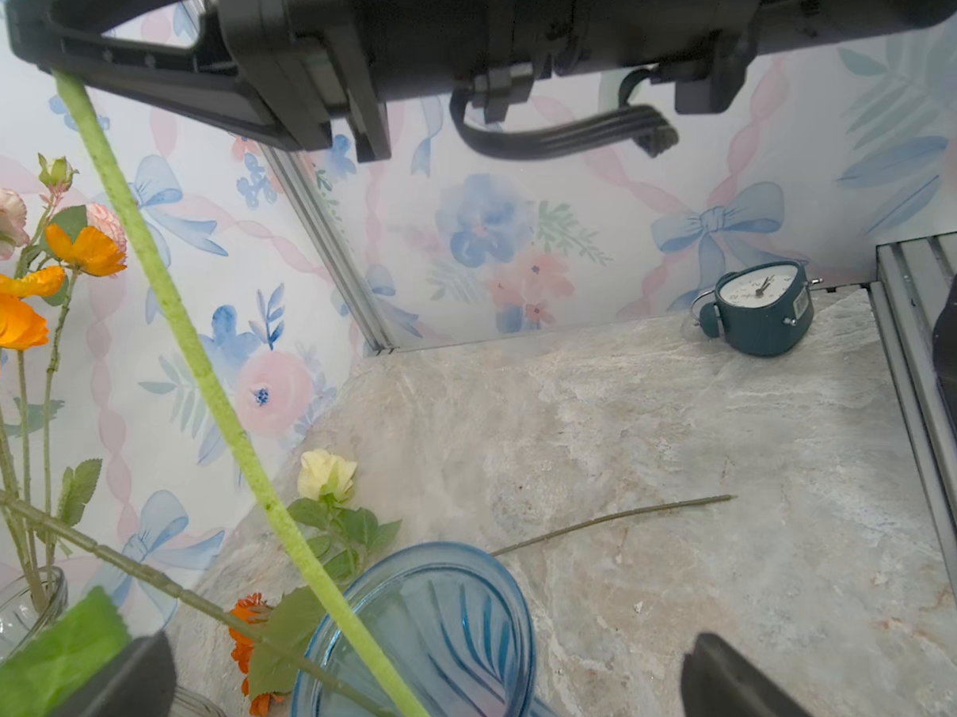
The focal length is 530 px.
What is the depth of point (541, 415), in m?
0.61
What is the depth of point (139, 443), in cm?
64.9
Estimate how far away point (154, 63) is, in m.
0.15
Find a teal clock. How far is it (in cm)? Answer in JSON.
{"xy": [757, 304], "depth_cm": 52.6}
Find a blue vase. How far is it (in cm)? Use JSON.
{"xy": [440, 605], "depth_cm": 23.7}
